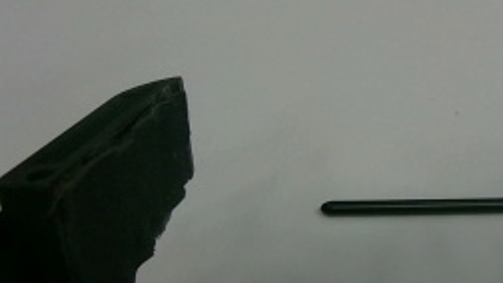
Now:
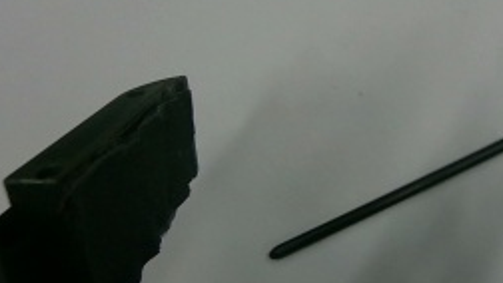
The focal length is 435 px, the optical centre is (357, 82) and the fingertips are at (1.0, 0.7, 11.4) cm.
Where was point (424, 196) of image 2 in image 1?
[499, 217]
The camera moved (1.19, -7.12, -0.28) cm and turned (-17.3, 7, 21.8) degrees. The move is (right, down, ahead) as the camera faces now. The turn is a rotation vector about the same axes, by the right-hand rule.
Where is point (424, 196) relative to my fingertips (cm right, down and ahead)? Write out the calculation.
Same point in image 1: (499, 217)
Lens distortion: small
With the camera's turn undone = (499, 217) rotated by (17.3, -7, -21.8) degrees = (453, 34)
Parallax in y = 34 − 196 = -162 px
Pixels from centre = 34 − 82 = -48 px
Depth = (focal length × move down − pixels from centre × move ahead) ÷ parallax = (435 × (-7.12) − (-48) × (-0.28)) ÷ (-162) = (-3097.2 − 13.44) ÷ (-162) = -3110.64 ÷ (-162) = 19.2 cm
Right of the camera = (x − centre x) × depth ÷ focal length = (424 − 357) × 19.2 ÷ 435 = 3.0 cm
Down from the camera = (y − centre y) × depth ÷ focal length = (196 − 82) × 19.2 ÷ 435 = 5.0 cm
Offset = (right, down, depth) − fingertips = (3.0, 5.0, 19.2) − (1.0, 0.7, 11.4) = (2.0, 4.3, 7.8) cm
If I closed now, would that point be between the fingertips? no
